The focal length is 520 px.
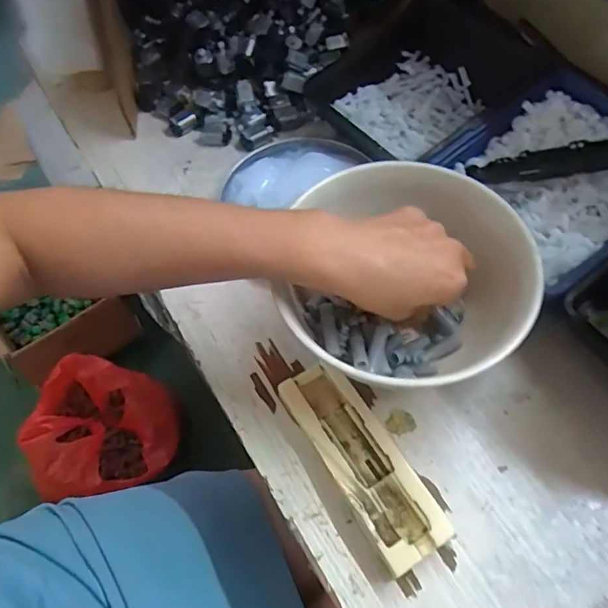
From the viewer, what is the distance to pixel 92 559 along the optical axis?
412mm

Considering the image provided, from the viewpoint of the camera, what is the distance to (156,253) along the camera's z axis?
0.30m

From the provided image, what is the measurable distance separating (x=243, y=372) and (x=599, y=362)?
256mm

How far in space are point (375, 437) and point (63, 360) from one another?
2.322 ft

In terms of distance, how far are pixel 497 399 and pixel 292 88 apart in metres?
0.35

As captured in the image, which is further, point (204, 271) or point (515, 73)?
point (515, 73)

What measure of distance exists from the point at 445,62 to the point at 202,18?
9.56 inches

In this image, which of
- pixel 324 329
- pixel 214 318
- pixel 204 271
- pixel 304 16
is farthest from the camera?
pixel 304 16

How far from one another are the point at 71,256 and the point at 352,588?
0.840 feet

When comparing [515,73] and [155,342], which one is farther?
[155,342]

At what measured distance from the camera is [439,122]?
0.48m

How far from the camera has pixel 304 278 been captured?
30.2 cm

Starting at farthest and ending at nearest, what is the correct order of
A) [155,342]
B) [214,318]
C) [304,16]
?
1. [155,342]
2. [304,16]
3. [214,318]

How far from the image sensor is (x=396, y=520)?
1.059 ft

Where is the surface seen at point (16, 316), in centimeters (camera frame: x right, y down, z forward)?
(-60.6, 2.6, 110.3)

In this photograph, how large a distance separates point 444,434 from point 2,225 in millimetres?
301

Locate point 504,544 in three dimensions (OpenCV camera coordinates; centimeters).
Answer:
(12.5, 14.9, 32.5)

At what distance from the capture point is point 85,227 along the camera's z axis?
280 millimetres

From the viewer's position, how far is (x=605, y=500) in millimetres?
339

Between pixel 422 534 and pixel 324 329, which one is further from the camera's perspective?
pixel 324 329

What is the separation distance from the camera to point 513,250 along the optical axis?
33.6cm

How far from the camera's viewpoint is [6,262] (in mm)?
278

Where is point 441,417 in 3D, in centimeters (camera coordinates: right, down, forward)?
(9.7, 8.0, 36.9)
